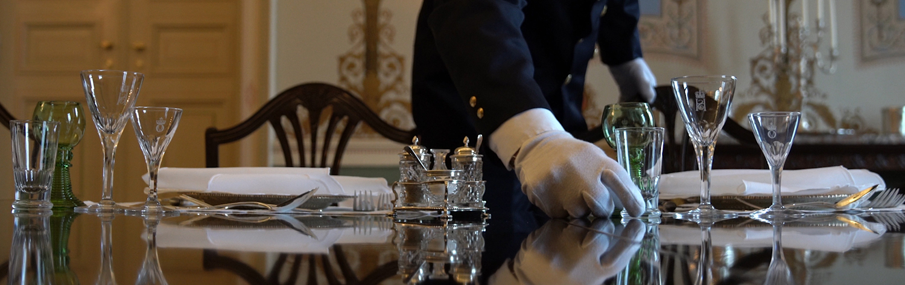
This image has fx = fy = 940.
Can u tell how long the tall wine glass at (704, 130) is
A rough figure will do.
0.2m.
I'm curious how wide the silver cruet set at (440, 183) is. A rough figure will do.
0.1m.
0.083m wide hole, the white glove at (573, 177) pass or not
No.
